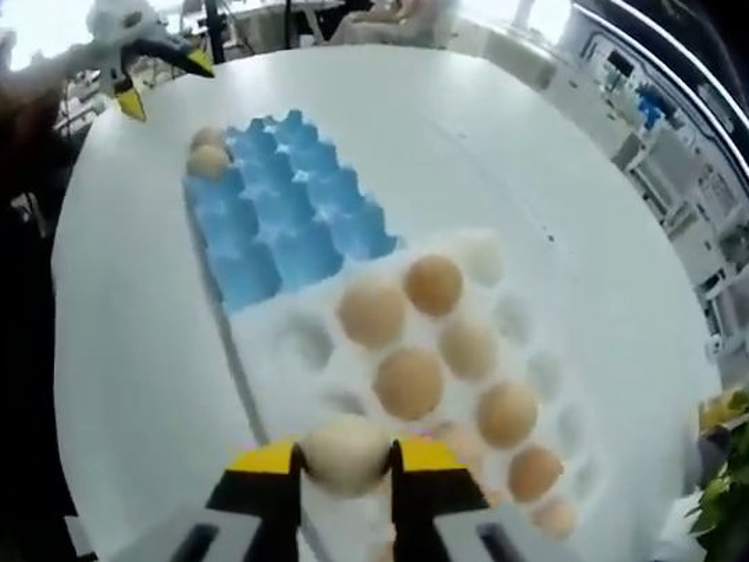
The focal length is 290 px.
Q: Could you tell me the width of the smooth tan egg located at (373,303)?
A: I'd put it at 0.044 metres.
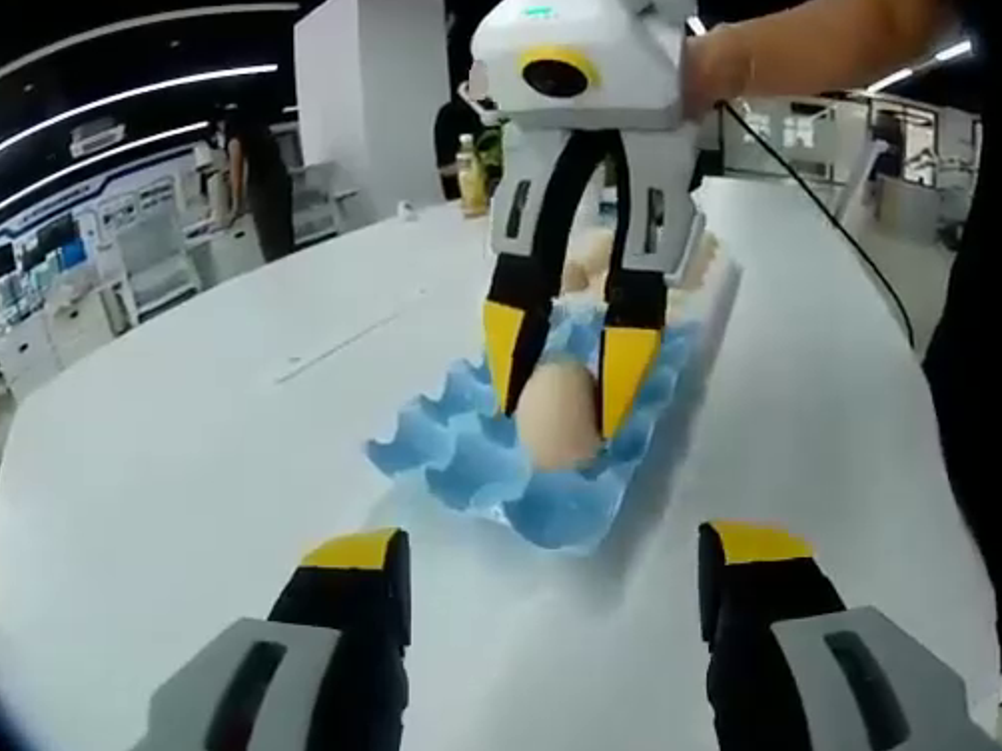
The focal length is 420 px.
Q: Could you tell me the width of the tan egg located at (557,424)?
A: I'd put it at 0.033 metres.
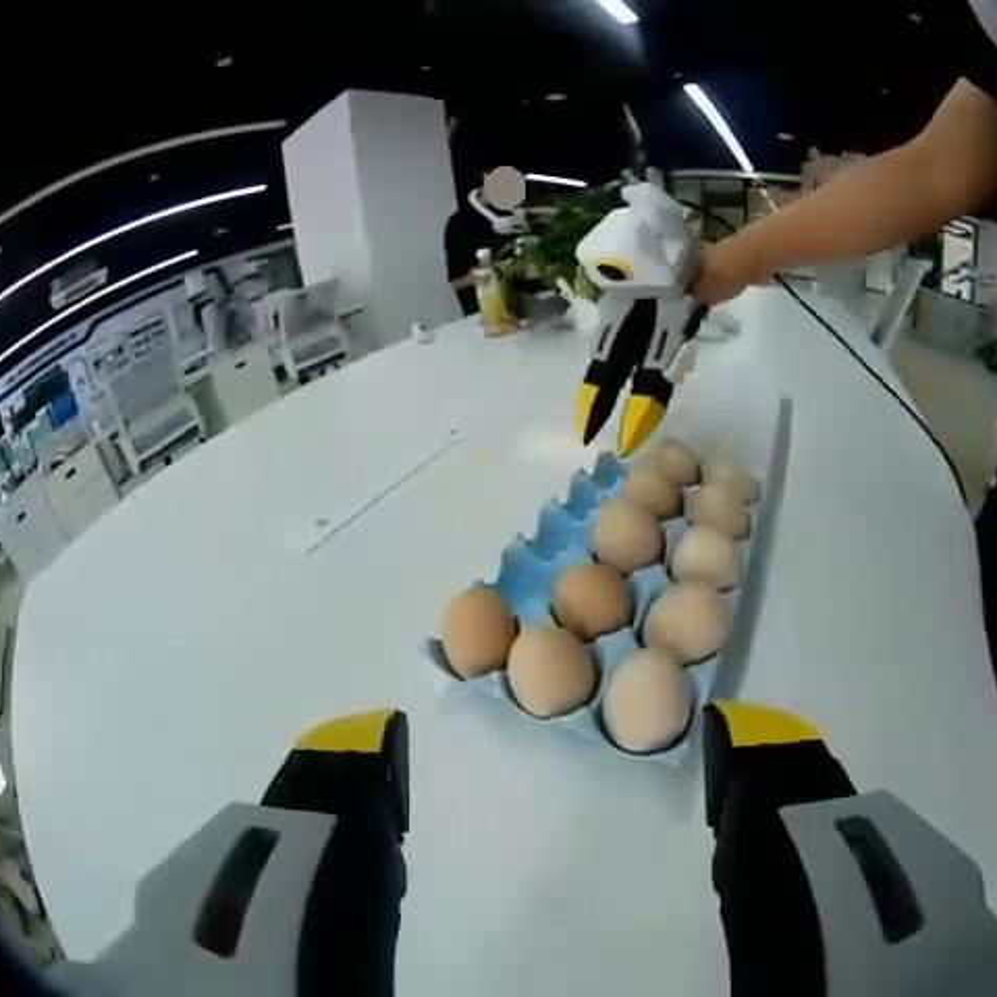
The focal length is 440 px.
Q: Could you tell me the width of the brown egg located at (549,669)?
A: I'd put it at 0.037 metres.
